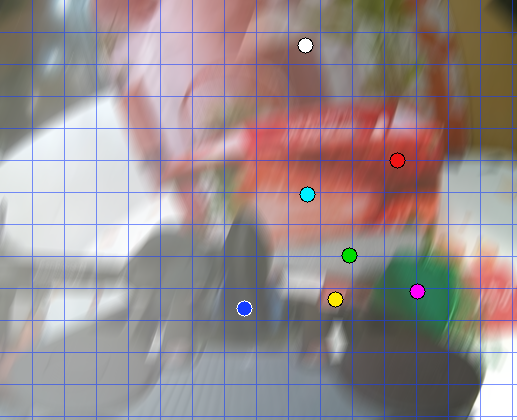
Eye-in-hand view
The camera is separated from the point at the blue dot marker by 12.2 centimeters.
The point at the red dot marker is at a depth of 16.6 centimeters.
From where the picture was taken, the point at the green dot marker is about 19.7 centimeters away.
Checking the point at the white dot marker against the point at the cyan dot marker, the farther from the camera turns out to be the point at the white dot marker.
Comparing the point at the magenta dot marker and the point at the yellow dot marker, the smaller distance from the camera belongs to the point at the magenta dot marker.
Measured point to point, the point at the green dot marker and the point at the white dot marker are 57.3 centimeters apart.
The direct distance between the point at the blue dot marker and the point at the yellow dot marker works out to 11.4 centimeters.
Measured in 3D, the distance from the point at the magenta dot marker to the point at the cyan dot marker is 13.2 centimeters.
